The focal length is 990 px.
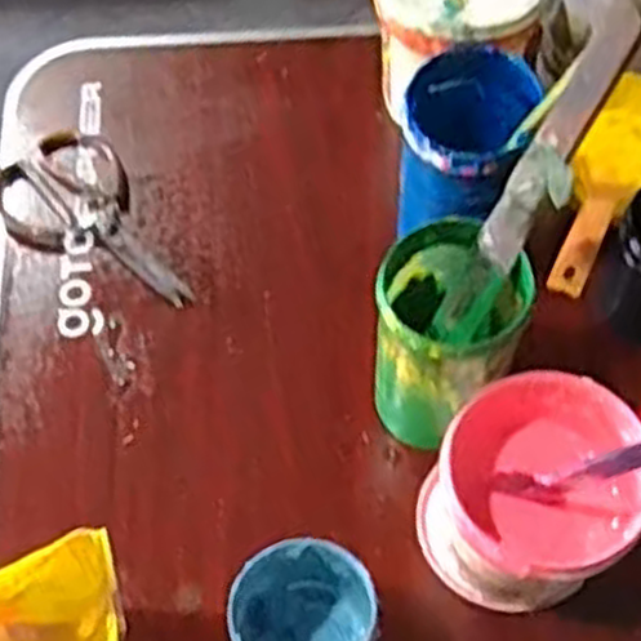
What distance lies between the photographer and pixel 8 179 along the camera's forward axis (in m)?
0.860

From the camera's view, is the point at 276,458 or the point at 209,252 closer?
the point at 276,458

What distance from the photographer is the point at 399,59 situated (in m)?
0.790

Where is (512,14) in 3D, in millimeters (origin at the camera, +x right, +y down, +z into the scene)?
(141, -219, 775)

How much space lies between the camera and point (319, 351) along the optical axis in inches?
30.87

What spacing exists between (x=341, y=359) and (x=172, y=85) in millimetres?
306

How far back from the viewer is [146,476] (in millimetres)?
729

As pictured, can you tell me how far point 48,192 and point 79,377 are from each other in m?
0.173

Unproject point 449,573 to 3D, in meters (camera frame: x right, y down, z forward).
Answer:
(0.089, 0.174, 0.666)

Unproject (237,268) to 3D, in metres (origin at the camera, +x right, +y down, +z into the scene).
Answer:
(-0.067, -0.039, 0.824)

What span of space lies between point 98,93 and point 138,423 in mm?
311

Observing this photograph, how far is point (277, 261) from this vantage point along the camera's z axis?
32.44 inches

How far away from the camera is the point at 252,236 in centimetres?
83.8

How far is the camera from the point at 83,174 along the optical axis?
859 millimetres

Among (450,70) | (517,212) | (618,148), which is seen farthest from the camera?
(618,148)

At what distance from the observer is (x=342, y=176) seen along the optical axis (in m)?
0.864

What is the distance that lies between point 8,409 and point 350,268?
0.948 ft

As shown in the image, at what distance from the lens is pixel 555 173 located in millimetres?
596

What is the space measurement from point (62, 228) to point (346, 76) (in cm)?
27.9

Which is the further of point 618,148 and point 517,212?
point 618,148

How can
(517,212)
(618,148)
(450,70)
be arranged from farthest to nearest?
(618,148) > (450,70) > (517,212)

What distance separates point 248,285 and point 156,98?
8.02 inches

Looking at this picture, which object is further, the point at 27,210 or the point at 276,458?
the point at 27,210
